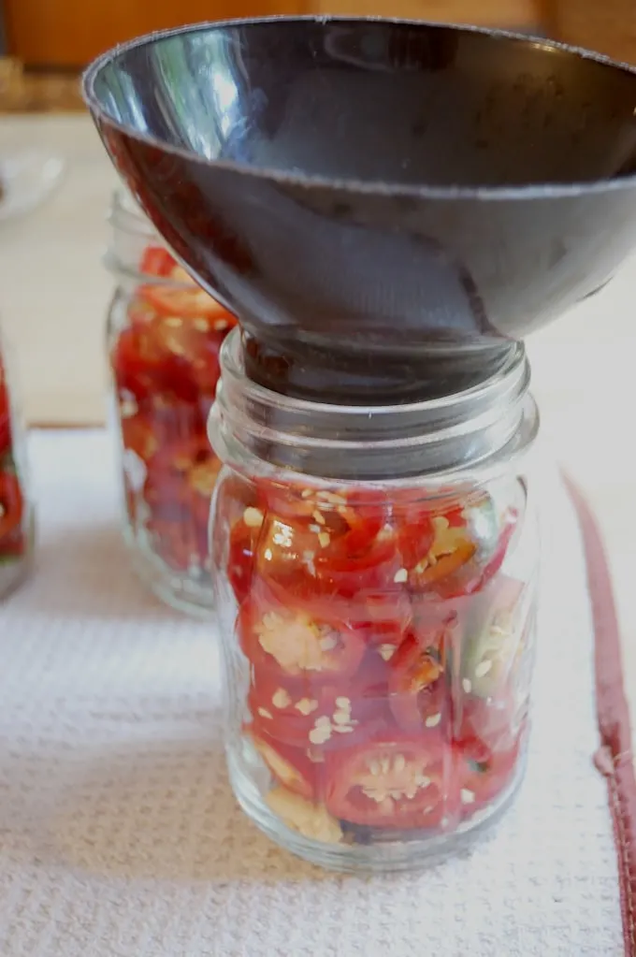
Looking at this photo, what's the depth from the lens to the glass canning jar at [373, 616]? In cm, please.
Close to 40.9 cm.
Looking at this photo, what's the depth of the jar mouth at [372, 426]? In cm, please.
Close to 38.9 cm.
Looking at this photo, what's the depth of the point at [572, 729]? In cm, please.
Close to 46.9 cm.
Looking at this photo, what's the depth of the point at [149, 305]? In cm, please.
Close to 51.1 cm.
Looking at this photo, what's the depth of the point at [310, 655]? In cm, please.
Close to 41.4 cm.
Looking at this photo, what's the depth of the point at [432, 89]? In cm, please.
Close to 40.8 cm.
